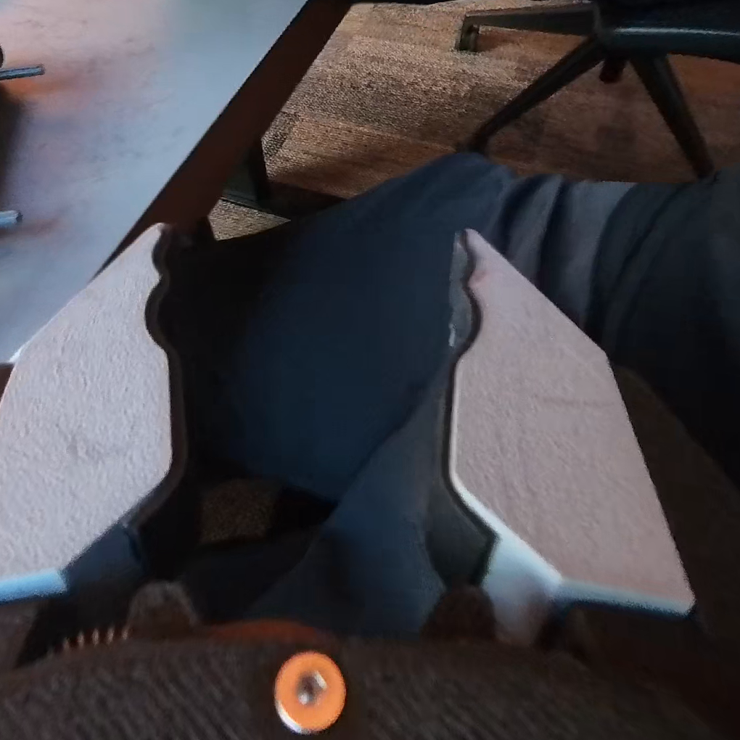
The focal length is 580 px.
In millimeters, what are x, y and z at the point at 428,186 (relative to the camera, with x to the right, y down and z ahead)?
(31, -102, 312)

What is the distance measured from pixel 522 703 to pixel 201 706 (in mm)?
27

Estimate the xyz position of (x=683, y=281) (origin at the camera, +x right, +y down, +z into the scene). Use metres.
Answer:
(0.105, -0.032, 0.206)

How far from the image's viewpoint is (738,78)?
4.010ft

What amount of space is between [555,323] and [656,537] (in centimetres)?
4.0

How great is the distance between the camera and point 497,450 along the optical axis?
0.265 feet

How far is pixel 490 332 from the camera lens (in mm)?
99

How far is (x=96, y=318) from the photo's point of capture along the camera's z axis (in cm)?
9.5

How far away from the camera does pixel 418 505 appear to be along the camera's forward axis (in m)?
0.222

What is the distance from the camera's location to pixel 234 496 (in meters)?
0.336

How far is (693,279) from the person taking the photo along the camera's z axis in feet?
0.660

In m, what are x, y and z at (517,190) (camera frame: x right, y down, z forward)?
(0.076, -0.096, 0.304)

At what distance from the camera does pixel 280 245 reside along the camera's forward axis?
311 mm

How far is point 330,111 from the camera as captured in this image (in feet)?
3.908

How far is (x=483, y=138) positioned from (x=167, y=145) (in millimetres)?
978
